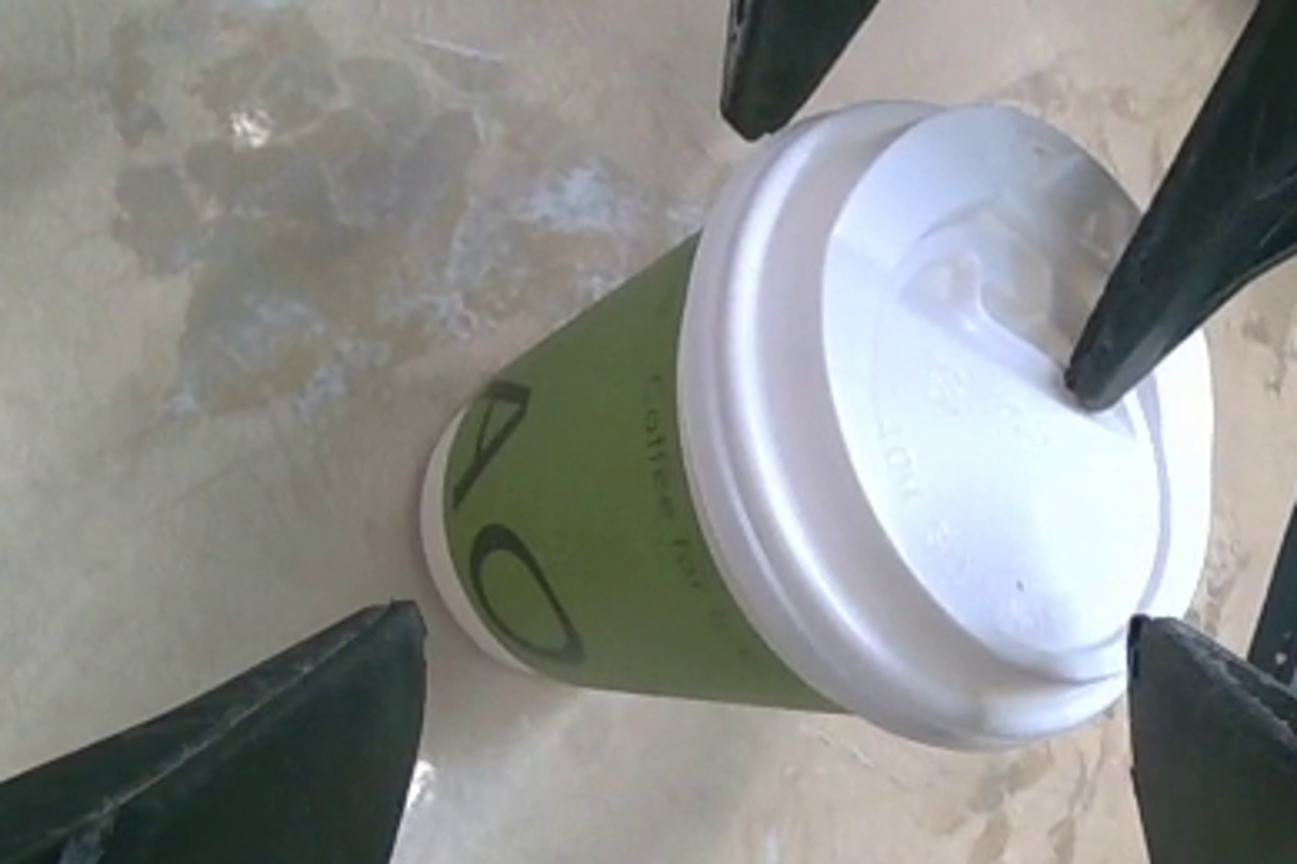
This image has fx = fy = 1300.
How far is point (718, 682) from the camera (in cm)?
18.3
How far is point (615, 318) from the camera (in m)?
0.188
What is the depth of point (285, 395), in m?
0.232
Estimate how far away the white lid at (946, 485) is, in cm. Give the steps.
Real size ≈ 8.0 cm
Endpoints: (946, 111), (946, 742)
Size in the image = 742 − 111 = 631 px
Depth = focal length × real size ÷ size in the image = 1300 × 8.0 ÷ 631 = 16.5 cm
